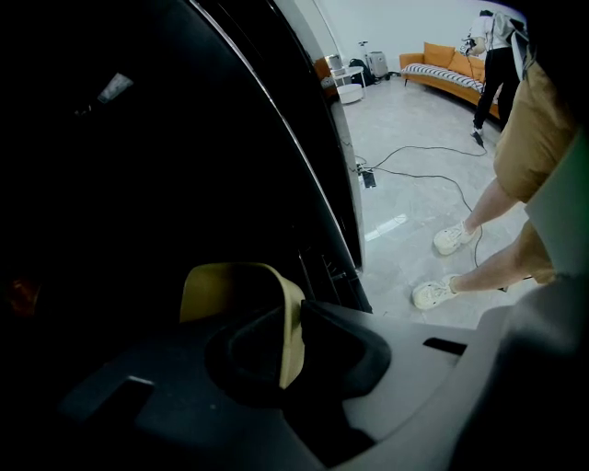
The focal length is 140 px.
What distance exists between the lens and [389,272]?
708 mm

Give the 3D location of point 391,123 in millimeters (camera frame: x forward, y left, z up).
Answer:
(1065, -1064, 1182)

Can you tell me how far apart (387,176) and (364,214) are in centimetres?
39.6

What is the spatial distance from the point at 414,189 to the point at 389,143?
574 millimetres

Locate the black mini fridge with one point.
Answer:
(165, 137)

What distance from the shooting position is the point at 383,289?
2.272 feet

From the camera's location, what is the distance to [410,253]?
0.679m

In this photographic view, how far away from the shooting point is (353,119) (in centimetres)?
134.3

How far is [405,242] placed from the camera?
0.719 meters

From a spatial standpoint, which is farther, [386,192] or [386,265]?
[386,192]

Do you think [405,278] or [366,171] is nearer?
[405,278]

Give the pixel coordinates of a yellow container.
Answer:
(237, 292)

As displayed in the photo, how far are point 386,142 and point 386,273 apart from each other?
3.924 ft

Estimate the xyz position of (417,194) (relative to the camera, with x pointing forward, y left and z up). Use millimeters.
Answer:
(763, -878, 276)

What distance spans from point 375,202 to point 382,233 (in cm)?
24.2

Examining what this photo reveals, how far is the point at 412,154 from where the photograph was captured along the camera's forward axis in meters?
0.861

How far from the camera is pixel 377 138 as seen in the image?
1087mm

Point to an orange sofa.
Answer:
[452, 66]

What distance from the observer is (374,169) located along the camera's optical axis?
100.5 cm
